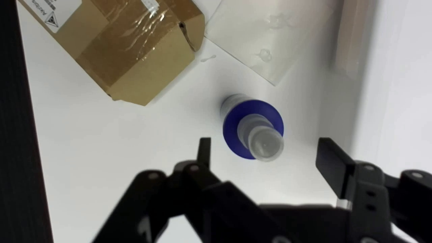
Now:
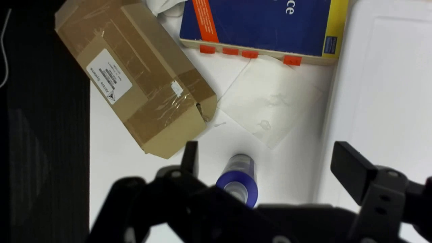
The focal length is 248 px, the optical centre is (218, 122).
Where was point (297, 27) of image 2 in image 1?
out of view
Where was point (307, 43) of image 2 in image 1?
out of view
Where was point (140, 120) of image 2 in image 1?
[100, 53]
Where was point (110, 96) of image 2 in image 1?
[50, 20]
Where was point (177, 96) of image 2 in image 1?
[151, 13]
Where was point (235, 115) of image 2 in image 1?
[227, 45]
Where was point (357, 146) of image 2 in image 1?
[403, 58]
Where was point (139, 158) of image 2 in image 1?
[105, 111]
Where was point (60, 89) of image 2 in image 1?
out of view
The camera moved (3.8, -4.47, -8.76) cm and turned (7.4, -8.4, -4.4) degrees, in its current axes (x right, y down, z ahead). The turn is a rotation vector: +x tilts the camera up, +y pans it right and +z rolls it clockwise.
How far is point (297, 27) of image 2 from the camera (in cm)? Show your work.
In image 1: out of view, so can't triangulate
Depth ≈ 35.9 cm
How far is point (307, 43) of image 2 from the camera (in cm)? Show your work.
In image 1: out of view, so can't triangulate
Depth ≈ 35.8 cm
